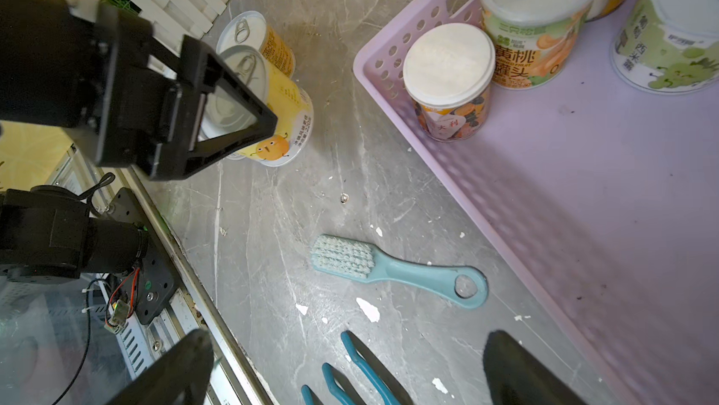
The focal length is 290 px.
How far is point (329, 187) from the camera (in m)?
0.318
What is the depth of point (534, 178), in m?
0.242
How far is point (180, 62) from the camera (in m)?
0.140
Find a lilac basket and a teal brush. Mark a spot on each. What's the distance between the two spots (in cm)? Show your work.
Lilac basket: at (597, 176), depth ~ 22.5 cm
Teal brush: at (355, 260), depth ~ 27.2 cm
Gap across the image ~ 20.0 cm
Depth gap = 27.2 - 22.5 = 4.7 cm
Distance = sqrt(gap across the image**2 + depth gap**2) = sqrt(20.0**2 + 4.7**2) = 20.5 cm
